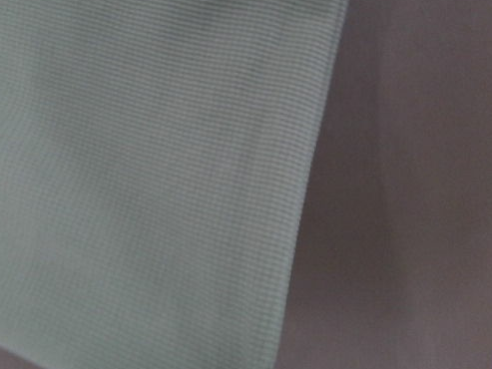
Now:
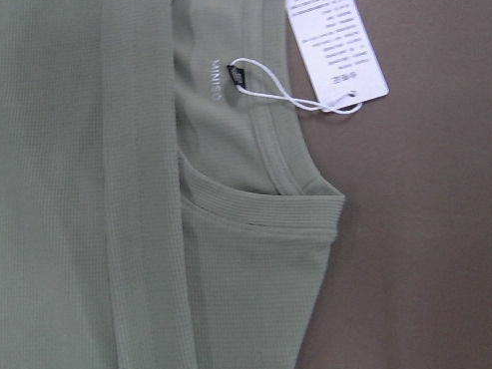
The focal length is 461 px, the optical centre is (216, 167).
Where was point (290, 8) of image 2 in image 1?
out of view
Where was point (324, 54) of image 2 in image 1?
out of view
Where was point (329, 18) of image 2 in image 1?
out of view
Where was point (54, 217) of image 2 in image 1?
out of view
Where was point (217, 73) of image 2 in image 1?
out of view
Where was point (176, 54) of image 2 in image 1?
out of view
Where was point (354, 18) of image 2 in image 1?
out of view
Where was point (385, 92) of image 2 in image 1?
out of view
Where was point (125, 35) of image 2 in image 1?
out of view
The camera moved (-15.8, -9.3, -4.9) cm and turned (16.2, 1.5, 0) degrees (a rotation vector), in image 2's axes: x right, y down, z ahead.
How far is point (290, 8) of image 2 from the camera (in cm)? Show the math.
Match in image 1: out of view, so can't triangulate
Depth: about 28.5 cm
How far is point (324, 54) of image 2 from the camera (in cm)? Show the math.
Match in image 1: out of view, so can't triangulate
Depth: about 27.8 cm
